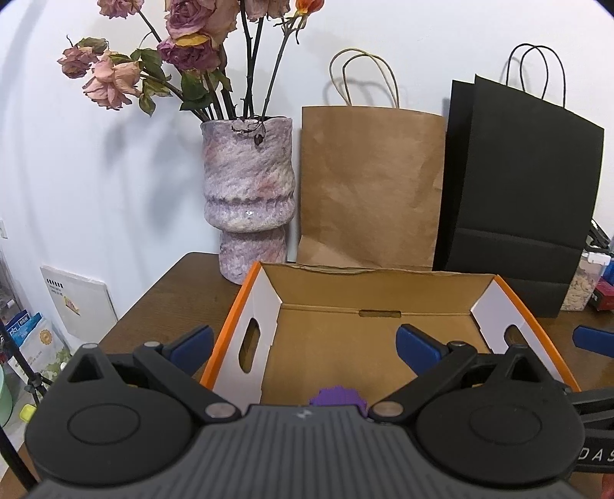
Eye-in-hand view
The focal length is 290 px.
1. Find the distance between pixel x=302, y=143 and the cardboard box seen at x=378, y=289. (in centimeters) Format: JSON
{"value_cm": 23.2}
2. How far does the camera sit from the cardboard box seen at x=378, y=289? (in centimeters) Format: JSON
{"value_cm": 35.5}
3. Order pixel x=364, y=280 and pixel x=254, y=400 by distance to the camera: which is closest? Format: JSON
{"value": "pixel x=254, y=400"}
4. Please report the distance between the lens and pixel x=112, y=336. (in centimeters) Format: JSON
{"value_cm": 30.2}
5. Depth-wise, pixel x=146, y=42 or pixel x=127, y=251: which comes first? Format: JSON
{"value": "pixel x=146, y=42"}
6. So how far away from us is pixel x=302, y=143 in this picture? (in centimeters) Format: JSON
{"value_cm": 39.5}
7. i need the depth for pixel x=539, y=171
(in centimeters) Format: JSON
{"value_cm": 27.2}
